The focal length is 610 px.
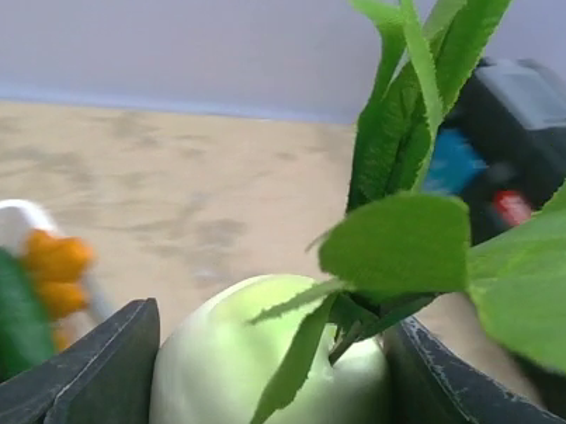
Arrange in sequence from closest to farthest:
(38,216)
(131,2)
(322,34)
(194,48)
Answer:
(38,216) < (131,2) < (194,48) < (322,34)

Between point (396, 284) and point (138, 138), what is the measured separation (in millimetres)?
649

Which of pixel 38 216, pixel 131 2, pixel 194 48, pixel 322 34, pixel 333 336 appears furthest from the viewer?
pixel 322 34

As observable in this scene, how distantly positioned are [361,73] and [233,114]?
193 millimetres

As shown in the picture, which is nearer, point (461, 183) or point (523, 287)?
point (523, 287)

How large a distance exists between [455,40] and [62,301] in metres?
0.40

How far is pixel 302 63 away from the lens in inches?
31.48

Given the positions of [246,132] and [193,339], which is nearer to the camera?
[193,339]

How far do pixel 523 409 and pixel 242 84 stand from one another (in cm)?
73.9

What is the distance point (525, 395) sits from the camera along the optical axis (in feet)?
2.21

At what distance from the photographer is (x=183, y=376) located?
0.12m

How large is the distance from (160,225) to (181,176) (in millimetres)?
82

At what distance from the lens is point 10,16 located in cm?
61.6

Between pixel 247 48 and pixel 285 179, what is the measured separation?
0.17 metres

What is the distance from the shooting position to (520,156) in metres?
0.65

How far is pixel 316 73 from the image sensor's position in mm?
822

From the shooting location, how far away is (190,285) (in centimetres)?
59.7

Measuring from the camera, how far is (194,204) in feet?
2.20

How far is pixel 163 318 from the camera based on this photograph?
1.841 ft

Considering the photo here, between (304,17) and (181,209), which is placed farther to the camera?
(304,17)

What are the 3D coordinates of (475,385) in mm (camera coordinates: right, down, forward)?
(30, 27, 92)

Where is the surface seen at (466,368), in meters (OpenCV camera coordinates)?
(0.031, 0.026, 0.100)

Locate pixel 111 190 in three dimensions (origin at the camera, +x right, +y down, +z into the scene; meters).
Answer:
(-0.178, -0.023, 0.636)
